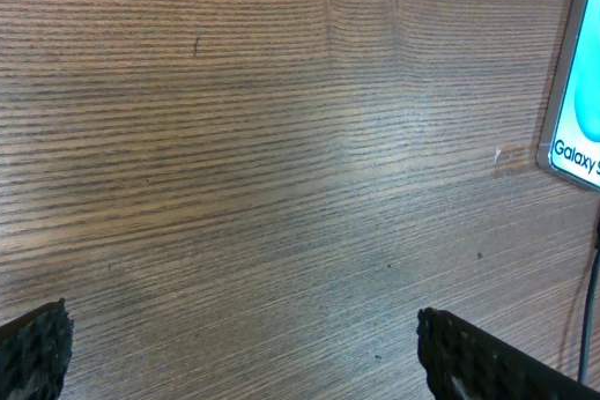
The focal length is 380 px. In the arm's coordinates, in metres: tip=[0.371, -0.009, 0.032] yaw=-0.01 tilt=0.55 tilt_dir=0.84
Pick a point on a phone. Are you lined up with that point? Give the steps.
Phone: at (579, 150)
Going straight down, the gripper lands at: (201, 277)
Error right in the image ≈ 0.230 m
Error up in the image ≈ 0.055 m
Image right, in the arm's axes = (cos(yaw), sin(yaw)) = (cos(-0.01), sin(-0.01)) = (1.000, -0.010)
Image up, in the arm's axes = (-sin(yaw), cos(yaw)) = (0.010, 1.000)
Move = error right * image right + error up * image up = 0.230 * (1.000, -0.010) + 0.055 * (0.010, 1.000) = (0.231, 0.053) m
Target = tip + move = (0.371, -0.009) + (0.231, 0.053) = (0.602, 0.044) m
Length of the move = sqrt(0.231^2 + 0.053^2) = 0.237 m
Lined up (within 0.02 m)? 0.237 >= 0.02, so no
